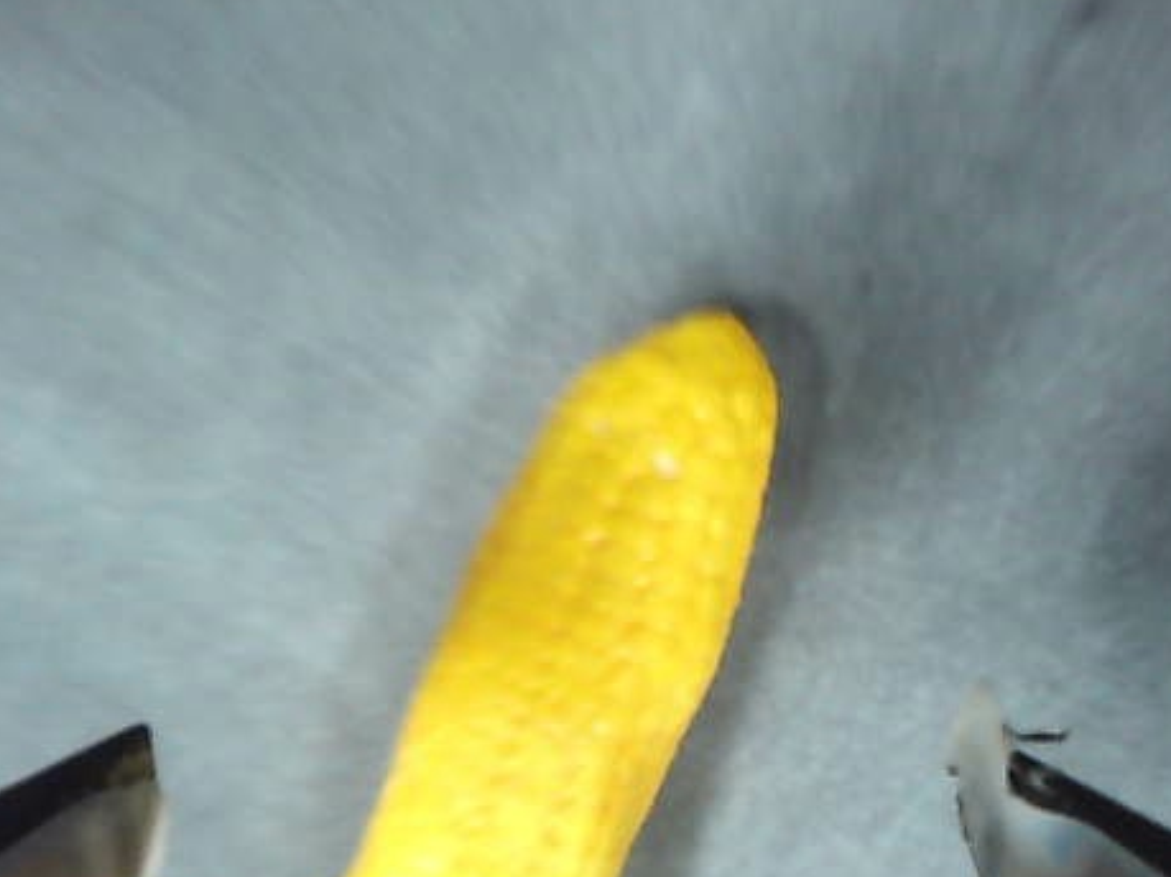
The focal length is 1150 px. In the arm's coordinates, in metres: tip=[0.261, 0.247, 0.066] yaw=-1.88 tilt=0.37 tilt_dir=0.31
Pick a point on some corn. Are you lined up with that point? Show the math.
Corn: pixel (552, 722)
Where the gripper would land: (605, 717)
Offset right in the picture: about -0.007 m
Offset up in the picture: about -0.001 m
Picture right, in the arm's axes = (cos(yaw), sin(yaw)) = (cos(-1.88), sin(-1.88)) = (-0.304, -0.953)
Picture up, in the arm's axes = (-sin(yaw), cos(yaw)) = (0.953, -0.304)
Move = offset right * picture right + offset up * picture up = -0.007 * (-0.304, -0.953) + (-0.001) * (0.953, -0.304) = (0.001, 0.007) m
Target = tip + move = (0.261, 0.247) + (0.001, 0.007) = (0.262, 0.254) m
Distance to move = sqrt(0.001^2 + 0.007^2) = 0.007 m
Lined up (within 0.02 m)? 0.007 < 0.02, so yes
